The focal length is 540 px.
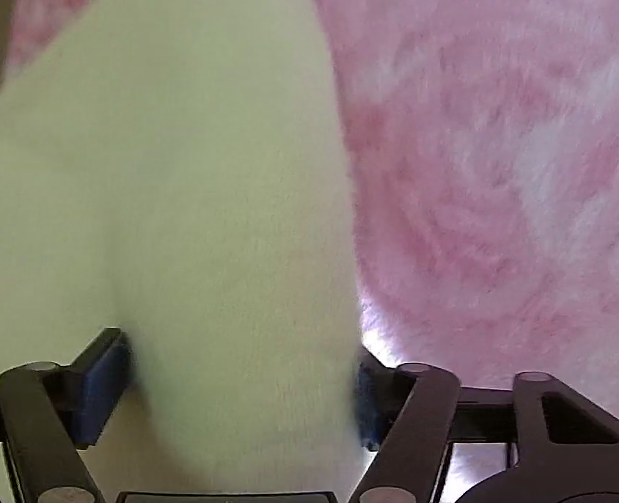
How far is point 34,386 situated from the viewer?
0.277 feet

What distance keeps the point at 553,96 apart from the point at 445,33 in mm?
37

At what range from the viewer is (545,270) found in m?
0.131

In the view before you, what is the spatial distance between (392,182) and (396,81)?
3.0 cm

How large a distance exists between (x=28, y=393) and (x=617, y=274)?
13.2cm

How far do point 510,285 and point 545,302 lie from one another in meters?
0.010

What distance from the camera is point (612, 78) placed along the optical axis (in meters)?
0.126

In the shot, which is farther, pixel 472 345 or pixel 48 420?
pixel 472 345

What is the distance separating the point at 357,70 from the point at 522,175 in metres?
0.060

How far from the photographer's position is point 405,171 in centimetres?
15.2

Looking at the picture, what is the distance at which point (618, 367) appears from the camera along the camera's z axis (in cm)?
12.0

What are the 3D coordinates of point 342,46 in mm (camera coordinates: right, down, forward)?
(12, -64, 165)

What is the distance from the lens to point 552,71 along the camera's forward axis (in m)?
0.134

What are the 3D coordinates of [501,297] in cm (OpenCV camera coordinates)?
(5.0, 1.2, 13.7)

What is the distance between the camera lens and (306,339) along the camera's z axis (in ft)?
0.372

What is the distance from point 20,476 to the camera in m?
0.060

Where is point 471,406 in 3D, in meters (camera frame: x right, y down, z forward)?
(0.028, 0.026, 0.090)

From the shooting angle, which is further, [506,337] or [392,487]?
[506,337]

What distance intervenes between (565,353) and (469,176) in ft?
0.173

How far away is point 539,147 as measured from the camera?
13.5 centimetres

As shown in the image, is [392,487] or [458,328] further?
[458,328]
